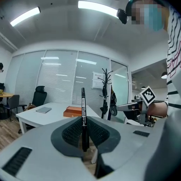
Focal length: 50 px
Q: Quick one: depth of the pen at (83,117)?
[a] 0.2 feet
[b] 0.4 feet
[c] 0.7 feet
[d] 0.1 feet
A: [b]
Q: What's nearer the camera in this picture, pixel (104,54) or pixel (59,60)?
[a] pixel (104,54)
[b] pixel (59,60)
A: [b]
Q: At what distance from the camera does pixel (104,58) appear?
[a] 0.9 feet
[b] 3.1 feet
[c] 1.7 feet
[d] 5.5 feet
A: [d]
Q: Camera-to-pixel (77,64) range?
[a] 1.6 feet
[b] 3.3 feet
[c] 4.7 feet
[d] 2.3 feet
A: [c]
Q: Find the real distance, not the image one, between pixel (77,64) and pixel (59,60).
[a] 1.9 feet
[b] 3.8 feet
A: [a]
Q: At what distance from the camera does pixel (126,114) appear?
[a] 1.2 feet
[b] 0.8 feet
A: [b]
